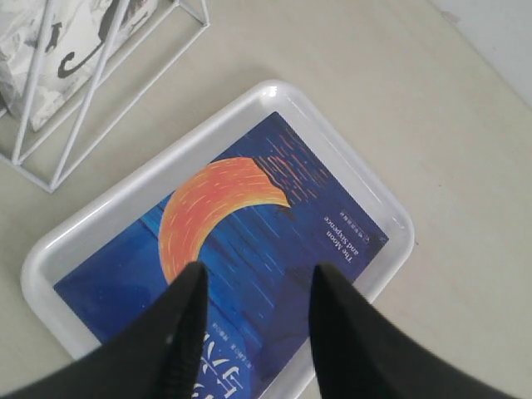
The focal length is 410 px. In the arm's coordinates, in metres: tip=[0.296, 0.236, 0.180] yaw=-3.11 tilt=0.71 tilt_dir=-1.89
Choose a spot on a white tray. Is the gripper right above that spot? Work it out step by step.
White tray: at (75, 240)
Spot straight below the gripper: (181, 302)
Offset right in the picture: about -0.074 m
Offset up in the picture: about 0.037 m
Picture right, in the arm's axes = (cos(yaw), sin(yaw)) = (cos(-3.11), sin(-3.11)) = (-1.000, -0.032)
Picture up, in the arm's axes = (-sin(yaw), cos(yaw)) = (0.032, -1.000)
Move = offset right * picture right + offset up * picture up = -0.074 * (-1.000, -0.032) + 0.037 * (0.032, -1.000) = (0.075, -0.035) m
Goal = tip + move = (0.296, 0.236) + (0.075, -0.035) = (0.371, 0.201) m
Length of the move = sqrt(0.075^2 + (-0.035)^2) = 0.083 m
Lined up (within 0.02 m)? 0.083 >= 0.02, so no
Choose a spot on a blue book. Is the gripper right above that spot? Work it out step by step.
Blue book: at (264, 214)
Spot straight below the gripper: (181, 302)
Offset right in the picture: about 0.057 m
Offset up in the picture: about 0.066 m
Picture right, in the arm's axes = (cos(yaw), sin(yaw)) = (cos(-3.11), sin(-3.11)) = (-1.000, -0.032)
Picture up, in the arm's axes = (-sin(yaw), cos(yaw)) = (0.032, -1.000)
Move = offset right * picture right + offset up * picture up = 0.057 * (-1.000, -0.032) + 0.066 * (0.032, -1.000) = (-0.055, -0.068) m
Goal = tip + move = (0.296, 0.236) + (-0.055, -0.068) = (0.241, 0.168) m
Length of the move = sqrt((-0.055)^2 + (-0.068)^2) = 0.087 m
Lined up (within 0.02 m)? 0.087 >= 0.02, so no
